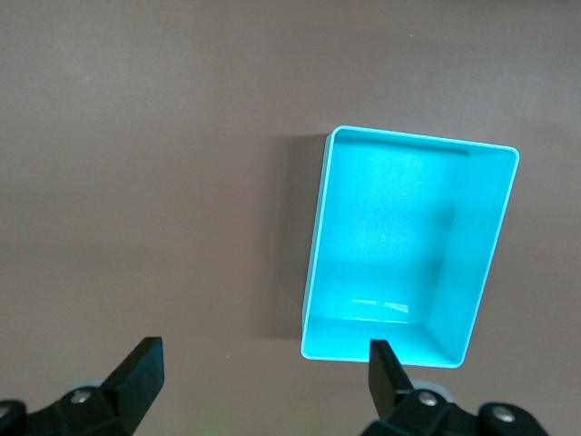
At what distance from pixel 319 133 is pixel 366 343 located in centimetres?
31.8

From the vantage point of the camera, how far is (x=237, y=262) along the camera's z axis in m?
0.553

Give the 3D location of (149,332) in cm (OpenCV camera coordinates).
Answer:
(-23.6, 18.7, 57.5)

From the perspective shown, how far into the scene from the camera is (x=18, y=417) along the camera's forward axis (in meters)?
0.098

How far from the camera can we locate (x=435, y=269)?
0.569m

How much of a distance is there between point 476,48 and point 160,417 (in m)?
0.781

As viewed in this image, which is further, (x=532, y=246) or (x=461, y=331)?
(x=532, y=246)

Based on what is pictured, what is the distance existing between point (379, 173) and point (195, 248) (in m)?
0.304

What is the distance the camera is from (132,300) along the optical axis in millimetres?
559

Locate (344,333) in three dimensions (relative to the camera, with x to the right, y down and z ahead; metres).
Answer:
(0.080, 0.177, 0.543)

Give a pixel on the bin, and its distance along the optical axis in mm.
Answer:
[398, 236], 554 mm

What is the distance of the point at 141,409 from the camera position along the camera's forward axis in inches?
5.03

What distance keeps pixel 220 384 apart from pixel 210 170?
0.370m

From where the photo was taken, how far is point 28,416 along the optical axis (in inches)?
4.15

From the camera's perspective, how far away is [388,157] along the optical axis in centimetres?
52.4

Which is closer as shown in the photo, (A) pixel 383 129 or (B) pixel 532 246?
(A) pixel 383 129

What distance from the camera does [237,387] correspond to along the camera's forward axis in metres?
0.609
